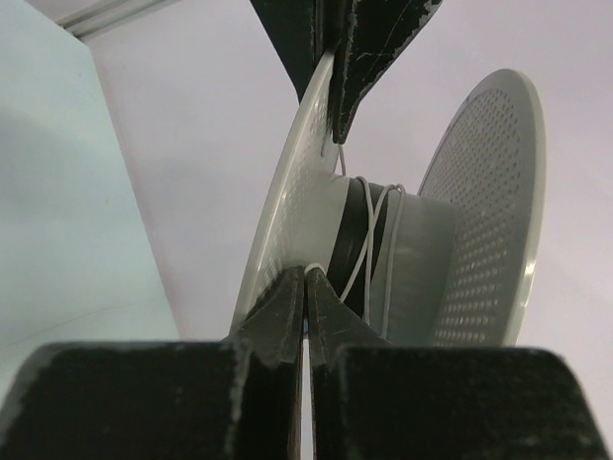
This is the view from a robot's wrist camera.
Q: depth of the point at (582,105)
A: 55.1 centimeters
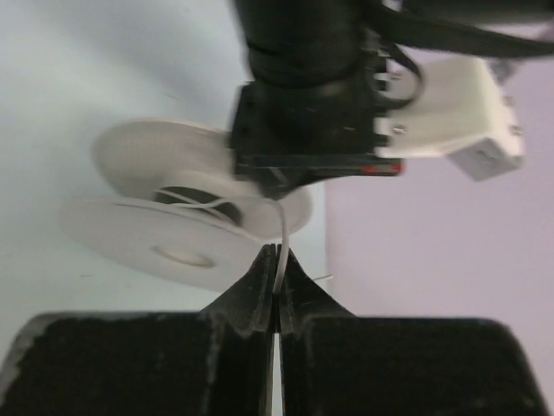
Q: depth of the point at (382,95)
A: 19.1 centimeters
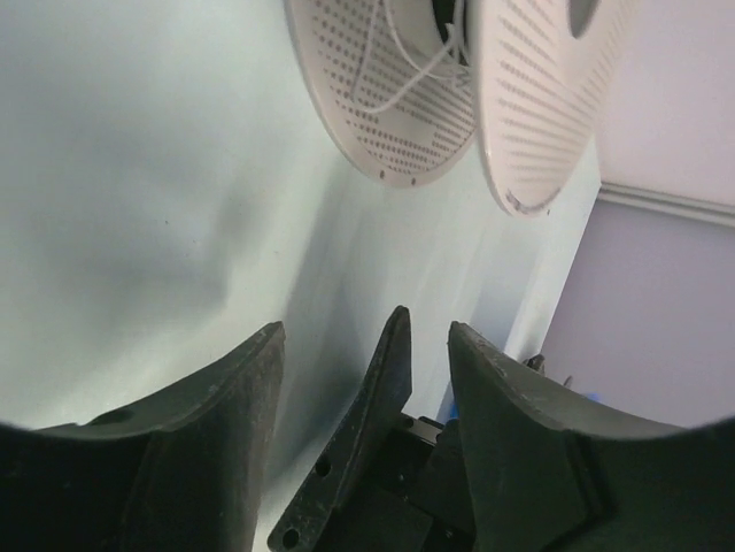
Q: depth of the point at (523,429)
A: 7.7 centimeters
